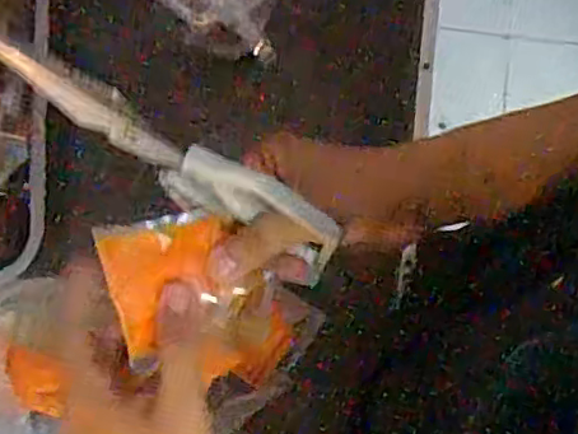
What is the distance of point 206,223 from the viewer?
38.1 cm

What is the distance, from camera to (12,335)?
61.0 cm

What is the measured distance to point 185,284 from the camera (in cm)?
38.4

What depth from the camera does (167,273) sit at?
1.256 ft

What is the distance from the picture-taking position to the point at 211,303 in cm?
39.1

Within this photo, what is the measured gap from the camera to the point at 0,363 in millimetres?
582
